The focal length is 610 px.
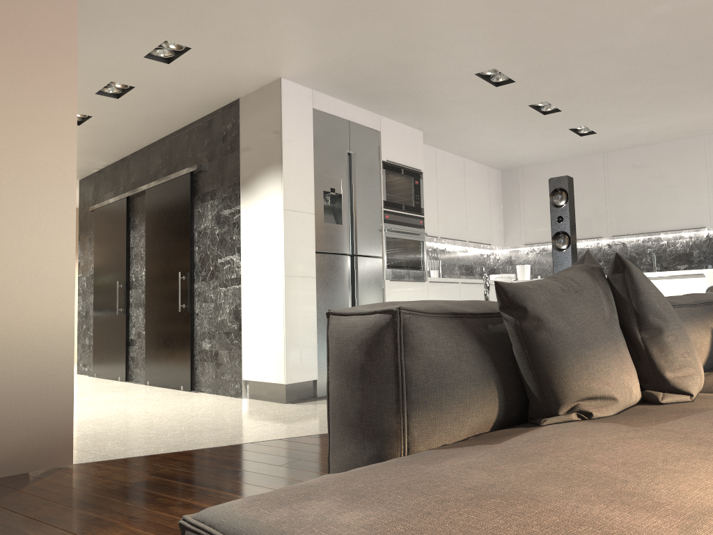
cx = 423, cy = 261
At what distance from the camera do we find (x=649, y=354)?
60.1 inches

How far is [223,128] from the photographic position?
17.5ft

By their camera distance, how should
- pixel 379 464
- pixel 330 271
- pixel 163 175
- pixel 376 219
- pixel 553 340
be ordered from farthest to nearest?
pixel 163 175, pixel 376 219, pixel 330 271, pixel 553 340, pixel 379 464

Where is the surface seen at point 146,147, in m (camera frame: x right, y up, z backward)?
(-2.94, 1.21, -6.50)

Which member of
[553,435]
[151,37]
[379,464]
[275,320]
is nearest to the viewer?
[379,464]

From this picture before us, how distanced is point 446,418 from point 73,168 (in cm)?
256

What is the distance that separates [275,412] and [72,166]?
2050 mm

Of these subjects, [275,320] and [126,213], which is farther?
[126,213]

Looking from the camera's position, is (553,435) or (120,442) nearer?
(553,435)

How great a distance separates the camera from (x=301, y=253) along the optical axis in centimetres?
478

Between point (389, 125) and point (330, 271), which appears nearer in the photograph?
point (330, 271)

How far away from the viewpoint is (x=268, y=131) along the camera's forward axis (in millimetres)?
4844

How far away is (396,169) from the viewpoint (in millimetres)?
5897

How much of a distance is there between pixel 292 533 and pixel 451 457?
373mm

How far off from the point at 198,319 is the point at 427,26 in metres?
3.31

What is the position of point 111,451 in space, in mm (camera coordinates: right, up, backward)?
(-1606, -972, -3142)

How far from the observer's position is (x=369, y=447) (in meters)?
1.30

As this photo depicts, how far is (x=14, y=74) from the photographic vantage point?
2837mm

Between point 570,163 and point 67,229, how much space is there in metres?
6.01

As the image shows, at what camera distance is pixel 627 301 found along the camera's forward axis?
61.8 inches

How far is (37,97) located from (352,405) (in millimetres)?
2535

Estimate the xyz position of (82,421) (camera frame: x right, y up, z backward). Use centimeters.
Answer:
(-228, -107, -408)

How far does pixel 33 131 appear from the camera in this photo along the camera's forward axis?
2.88 m
